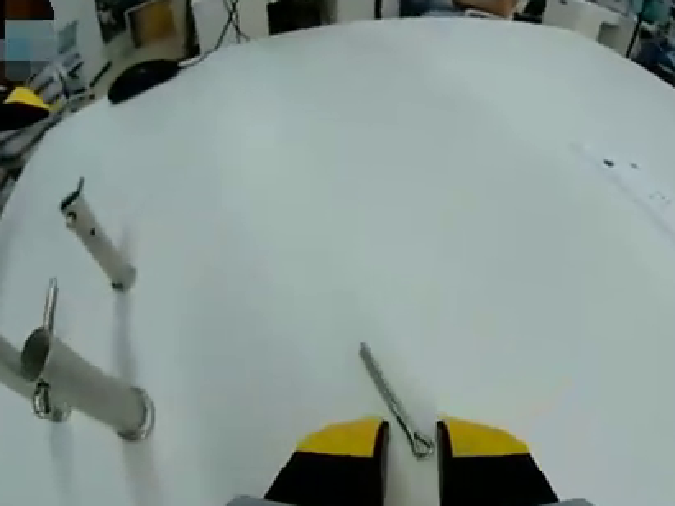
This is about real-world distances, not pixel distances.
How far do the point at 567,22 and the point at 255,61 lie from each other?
3.11 meters

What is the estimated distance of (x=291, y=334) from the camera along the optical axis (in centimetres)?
14.9

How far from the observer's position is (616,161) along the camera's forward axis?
0.723 feet

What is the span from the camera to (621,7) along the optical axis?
2.05 metres

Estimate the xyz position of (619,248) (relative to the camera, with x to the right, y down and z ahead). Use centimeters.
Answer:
(16.9, -0.5, 16.0)

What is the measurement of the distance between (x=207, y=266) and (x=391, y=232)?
0.328 ft

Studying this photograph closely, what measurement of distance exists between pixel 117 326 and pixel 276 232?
0.10 metres

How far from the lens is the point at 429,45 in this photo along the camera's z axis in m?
0.40

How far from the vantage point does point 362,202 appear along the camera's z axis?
0.20 m

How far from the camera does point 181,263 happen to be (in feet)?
0.59

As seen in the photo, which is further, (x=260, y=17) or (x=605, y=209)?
(x=260, y=17)

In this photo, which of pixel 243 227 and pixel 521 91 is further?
pixel 521 91

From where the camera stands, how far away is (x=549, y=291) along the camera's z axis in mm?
148

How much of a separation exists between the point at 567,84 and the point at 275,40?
16.47 inches

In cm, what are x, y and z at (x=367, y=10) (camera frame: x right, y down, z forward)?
(9.9, -137.2, 162.6)

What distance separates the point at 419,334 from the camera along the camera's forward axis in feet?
0.47

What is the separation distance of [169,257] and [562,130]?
1.054ft

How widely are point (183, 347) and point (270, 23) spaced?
2.02 meters

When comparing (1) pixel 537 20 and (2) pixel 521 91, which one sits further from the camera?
(1) pixel 537 20

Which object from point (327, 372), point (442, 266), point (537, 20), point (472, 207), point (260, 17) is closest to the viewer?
point (327, 372)

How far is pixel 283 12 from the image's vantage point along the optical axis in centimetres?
67.8

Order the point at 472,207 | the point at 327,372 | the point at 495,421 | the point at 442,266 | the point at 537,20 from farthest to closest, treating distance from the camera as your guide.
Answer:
the point at 537,20
the point at 472,207
the point at 442,266
the point at 327,372
the point at 495,421

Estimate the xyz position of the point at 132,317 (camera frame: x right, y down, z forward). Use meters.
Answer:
(-0.112, 0.032, 0.161)
